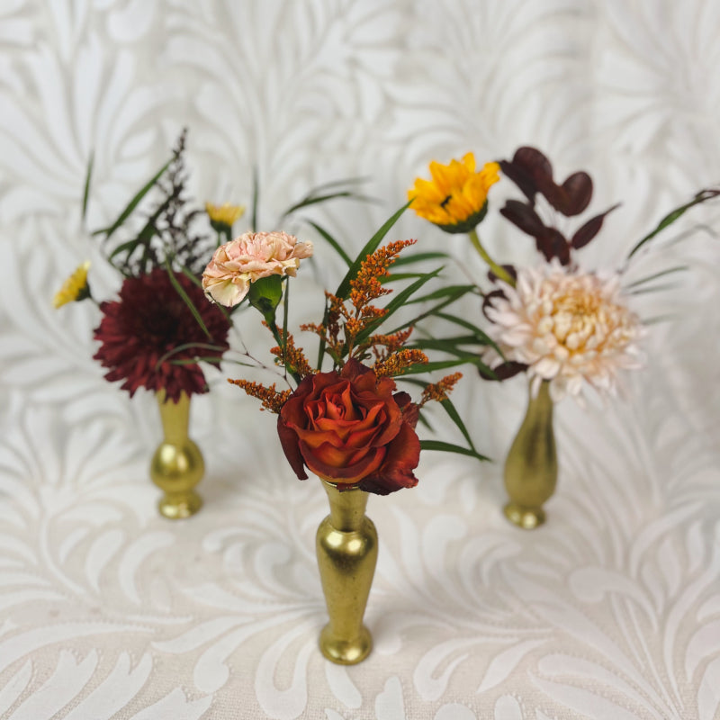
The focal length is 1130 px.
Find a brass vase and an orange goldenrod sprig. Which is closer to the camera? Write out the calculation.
Brass vase: at (346, 574), depth ≈ 69.5 cm
Orange goldenrod sprig: at (361, 310), depth ≈ 62.9 cm
Compare the depths: 62.9 < 69.5
Answer: orange goldenrod sprig
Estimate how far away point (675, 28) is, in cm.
92.2
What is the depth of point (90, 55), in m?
0.909
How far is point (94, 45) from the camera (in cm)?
90.7
